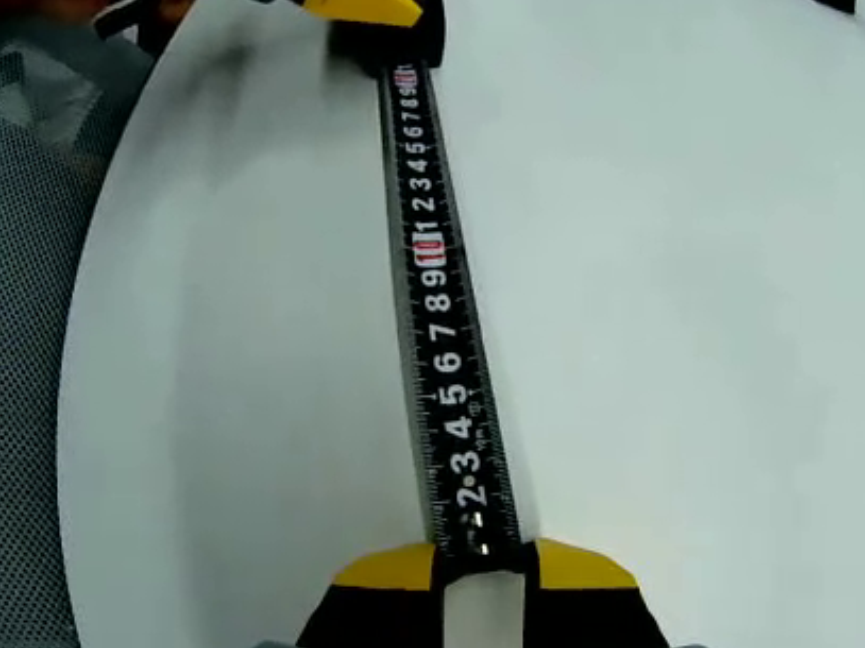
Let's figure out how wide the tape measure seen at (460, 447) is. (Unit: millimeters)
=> 23
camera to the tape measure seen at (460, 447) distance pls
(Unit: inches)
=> 4.6
